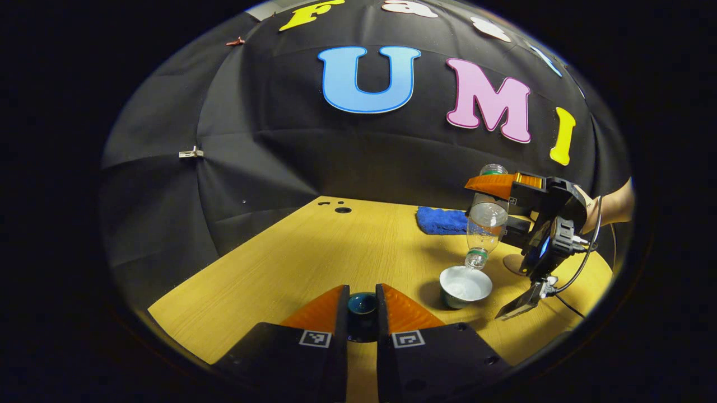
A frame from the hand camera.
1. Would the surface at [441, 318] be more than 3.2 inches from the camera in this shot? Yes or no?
yes
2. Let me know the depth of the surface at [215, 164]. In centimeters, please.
approx. 49.5 centimeters
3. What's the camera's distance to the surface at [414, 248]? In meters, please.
approx. 0.368 meters
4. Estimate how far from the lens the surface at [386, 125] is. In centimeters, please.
approx. 50.2 centimeters
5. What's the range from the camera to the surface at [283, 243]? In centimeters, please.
approx. 36.2 centimeters
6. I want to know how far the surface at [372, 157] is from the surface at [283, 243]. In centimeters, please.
approx. 40.6 centimeters
